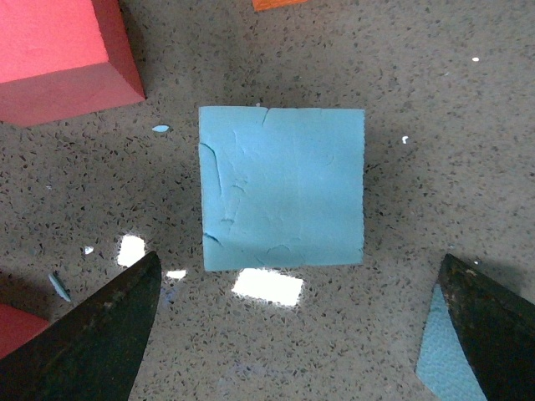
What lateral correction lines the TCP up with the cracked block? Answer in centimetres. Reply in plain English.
Maybe 0.4 cm left.
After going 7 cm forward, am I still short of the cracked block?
Nope.
